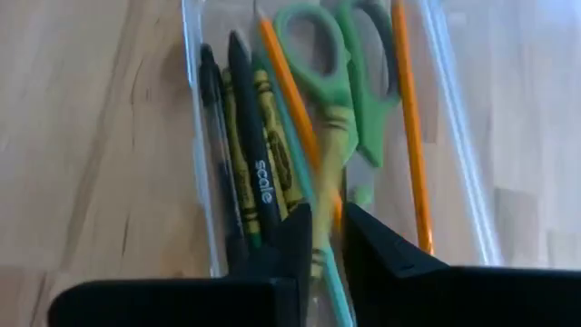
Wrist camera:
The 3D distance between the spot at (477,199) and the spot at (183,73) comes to 7 inches.
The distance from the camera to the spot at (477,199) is 7 inches.
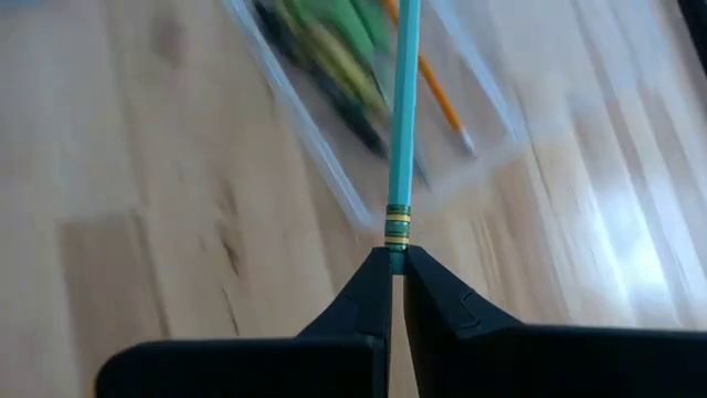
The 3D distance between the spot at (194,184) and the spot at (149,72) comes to 3 inches.
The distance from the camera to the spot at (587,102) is 12 inches.
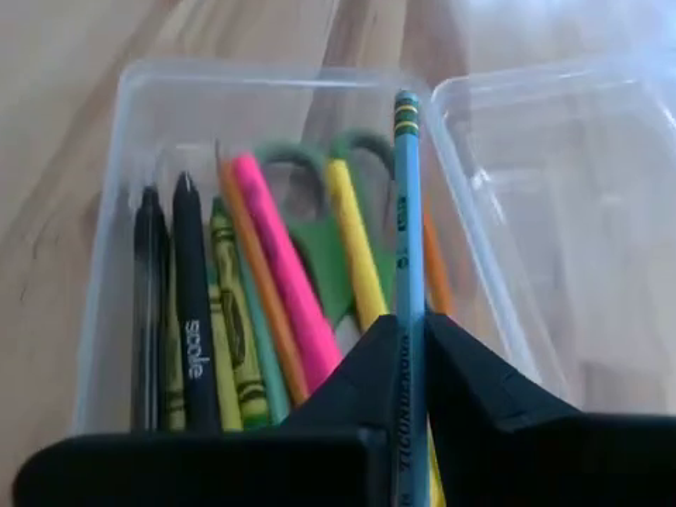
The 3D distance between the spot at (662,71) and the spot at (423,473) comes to 16 inches.
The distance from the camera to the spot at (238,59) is 10 inches.
